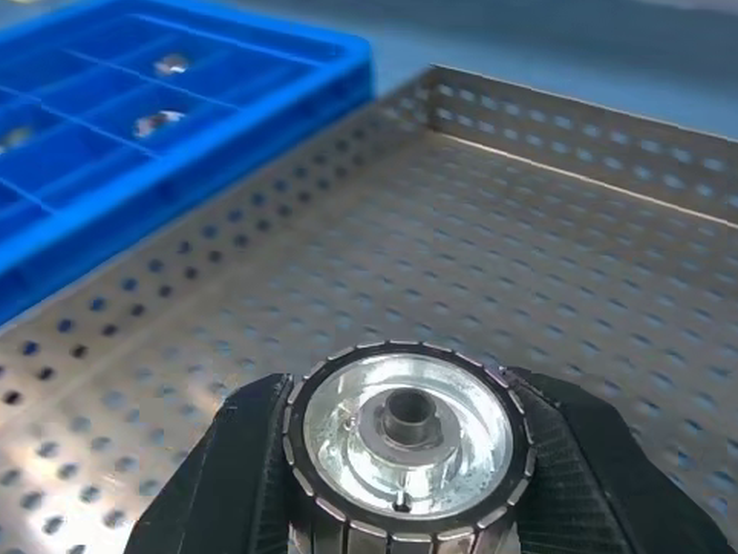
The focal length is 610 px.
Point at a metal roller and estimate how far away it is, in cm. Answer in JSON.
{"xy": [408, 450], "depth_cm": 8.0}
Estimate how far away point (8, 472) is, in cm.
24.2
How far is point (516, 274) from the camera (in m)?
0.306
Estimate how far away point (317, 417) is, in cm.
8.6
